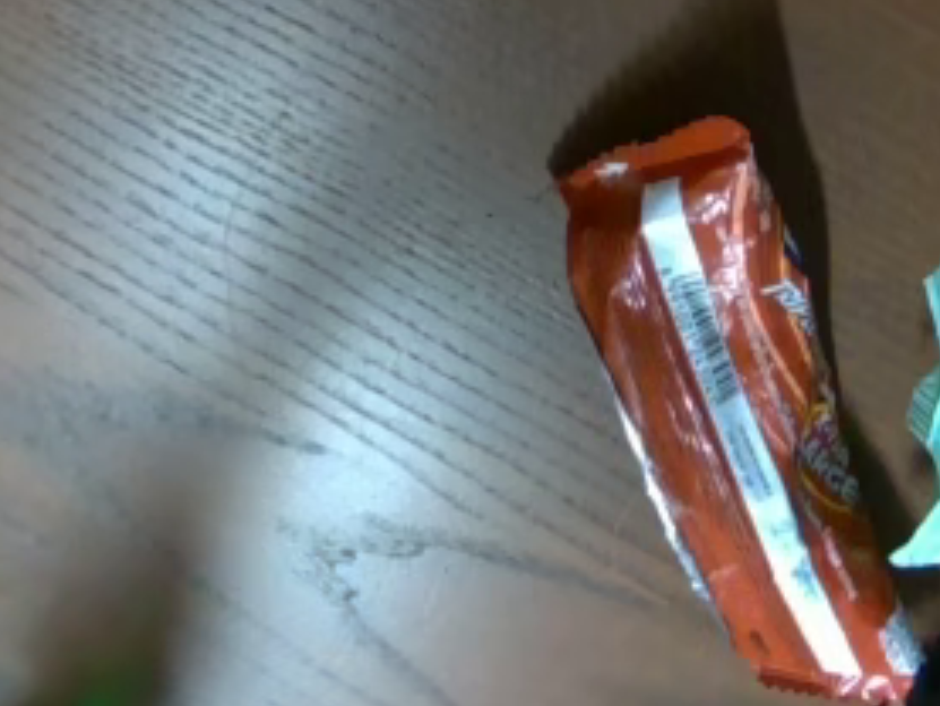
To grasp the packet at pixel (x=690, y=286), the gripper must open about 4.6 centimeters.
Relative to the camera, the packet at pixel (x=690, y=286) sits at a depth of 23.7 centimeters.
